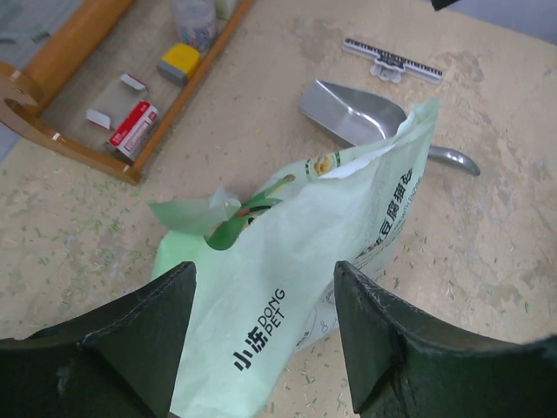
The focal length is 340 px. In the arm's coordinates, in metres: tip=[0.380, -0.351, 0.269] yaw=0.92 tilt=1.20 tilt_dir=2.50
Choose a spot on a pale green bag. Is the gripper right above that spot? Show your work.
Pale green bag: pixel (259, 286)
Where the gripper would land: (270, 289)
Error right in the image ≈ -0.007 m
Error up in the image ≈ 0.002 m
Image right, in the arm's axes = (cos(yaw), sin(yaw)) = (cos(0.92), sin(0.92)) = (0.606, 0.796)
Image up, in the arm's axes = (-sin(yaw), cos(yaw)) = (-0.796, 0.606)
Move = error right * image right + error up * image up = -0.007 * (0.606, 0.796) + 0.002 * (-0.796, 0.606) = (-0.006, -0.004) m
Target = tip + move = (0.380, -0.351) + (-0.006, -0.004) = (0.374, -0.355) m
Length of the move = sqrt((-0.006)^2 + (-0.004)^2) = 0.007 m
Lined up (within 0.02 m)? 0.007 < 0.02, so yes
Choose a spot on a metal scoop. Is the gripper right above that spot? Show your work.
Metal scoop: pixel (357, 117)
Where the gripper would land: (270, 289)
Error right in the image ≈ 0.107 m
Error up in the image ≈ 0.250 m
Image right, in the arm's axes = (cos(yaw), sin(yaw)) = (cos(0.92), sin(0.92)) = (0.606, 0.796)
Image up, in the arm's axes = (-sin(yaw), cos(yaw)) = (-0.796, 0.606)
Move = error right * image right + error up * image up = 0.107 * (0.606, 0.796) + 0.250 * (-0.796, 0.606) = (-0.134, 0.237) m
Target = tip + move = (0.380, -0.351) + (-0.134, 0.237) = (0.246, -0.114) m
Length of the move = sqrt((-0.134)^2 + 0.237^2) = 0.272 m
Lined up (within 0.02 m)? 0.272 >= 0.02, so no
